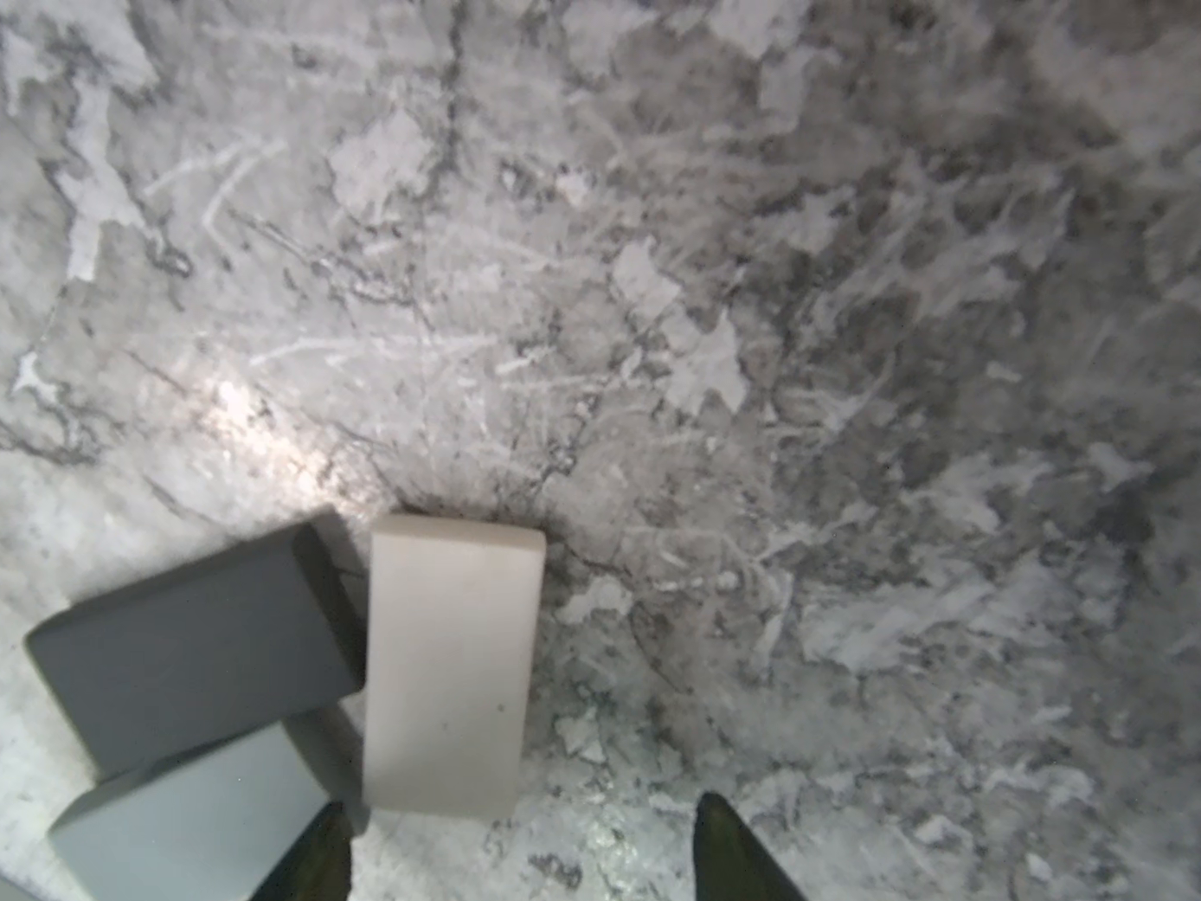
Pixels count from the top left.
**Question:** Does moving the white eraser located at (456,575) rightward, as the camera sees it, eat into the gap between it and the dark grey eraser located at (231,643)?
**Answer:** no

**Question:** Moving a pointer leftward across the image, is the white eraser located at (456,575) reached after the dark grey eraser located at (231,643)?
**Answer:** no

